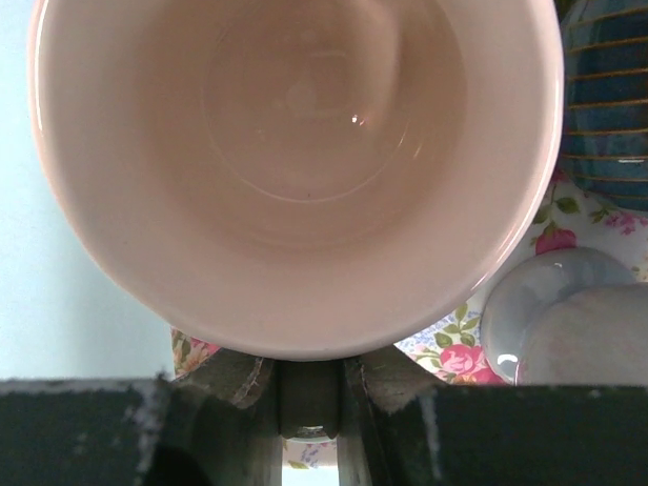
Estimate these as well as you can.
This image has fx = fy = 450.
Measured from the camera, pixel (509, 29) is 8.1 cm away.
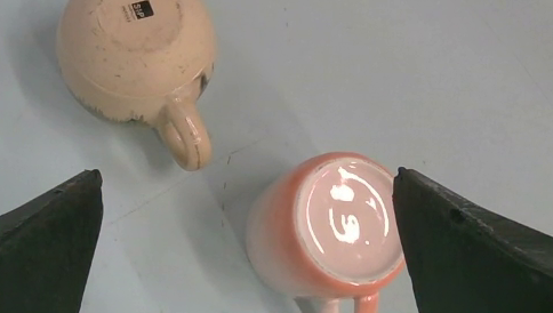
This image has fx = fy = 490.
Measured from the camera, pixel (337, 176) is 28.7 cm away.
